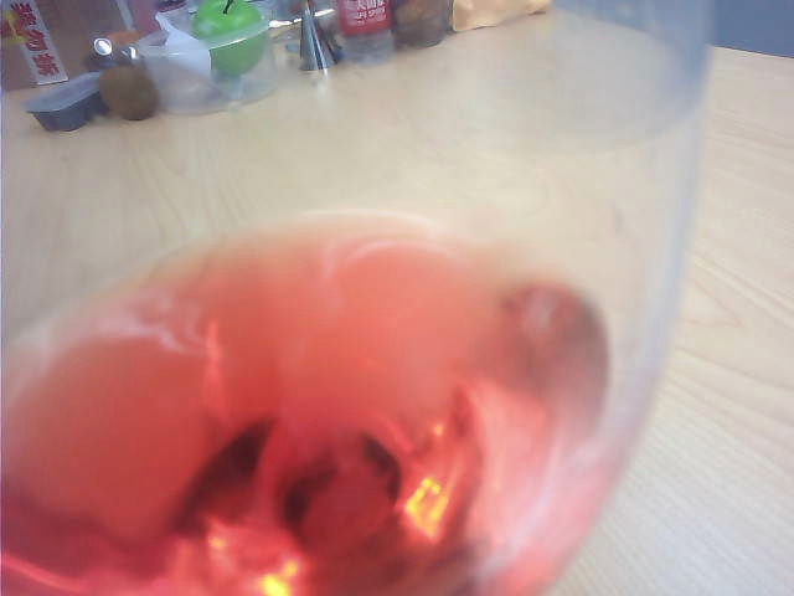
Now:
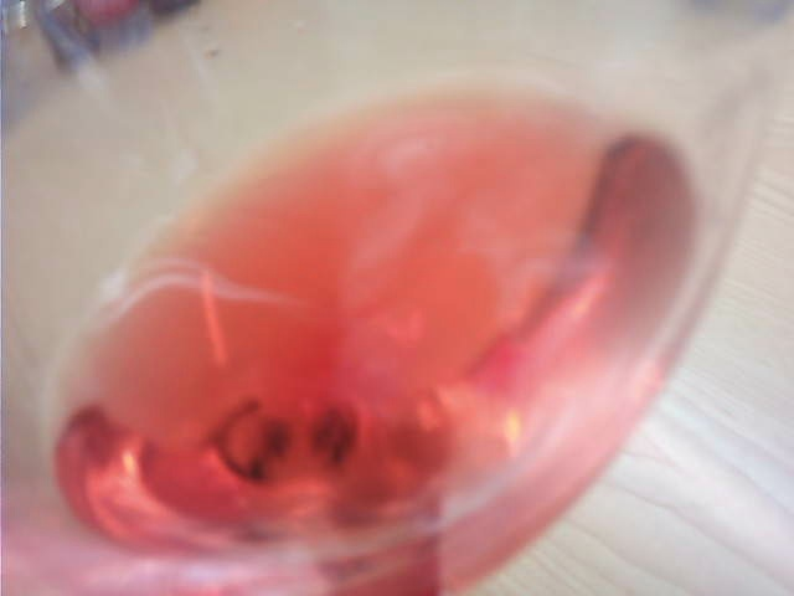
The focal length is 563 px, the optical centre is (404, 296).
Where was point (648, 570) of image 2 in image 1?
out of view
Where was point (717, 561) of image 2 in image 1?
out of view
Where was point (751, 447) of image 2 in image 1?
out of view
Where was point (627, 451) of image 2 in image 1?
out of view
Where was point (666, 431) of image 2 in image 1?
out of view
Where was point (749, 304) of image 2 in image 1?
out of view
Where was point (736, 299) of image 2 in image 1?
out of view
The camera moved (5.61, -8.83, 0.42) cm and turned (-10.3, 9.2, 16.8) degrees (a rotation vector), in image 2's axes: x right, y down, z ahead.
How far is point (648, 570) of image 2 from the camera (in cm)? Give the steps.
Match in image 1: out of view, so can't triangulate
Estimated depth ≈ 18.4 cm
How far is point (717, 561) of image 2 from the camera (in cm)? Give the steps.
Match in image 1: out of view, so can't triangulate
Estimated depth ≈ 18.1 cm
